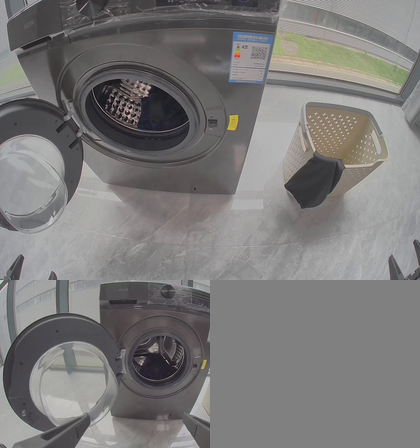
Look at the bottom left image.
Query: how far away is the surface at <135, 309> from the surface at <119, 325>
No need to be exact. Answer in a sentence.
Result: The distance is about 99 mm.
Query: how far away is the surface at <114, 445> from the surface at <186, 372>
No need to be exact. Answer in a sentence.
Result: The distance is about 614 mm.
Query: how far away is the surface at <81, 334> from the surface at <177, 401>
No need to be exact. Answer in a sentence.
Result: The distance is about 626 mm.
Query: Tell me if the surface at <114, 445> is beyond 310 mm from the camera.
Result: Yes.
Query: Along the viewing direction, how far away is the surface at <186, 372>? No need to be exact. Tell me briefly.
Result: Approximately 397 mm.
Query: please estimate depth for the surface at <81, 334>
No need to be exact. Tell me briefly.
Result: Close to 319 mm.
Query: the surface at <135, 309> or the surface at <177, 401> nearer to camera
Answer in a sentence.
Result: The surface at <135, 309> is nearer.
Query: How far off is the surface at <183, 381> from whoever took this picture? No need to be exact. Answer in a sentence.
Result: It's 421 mm away.
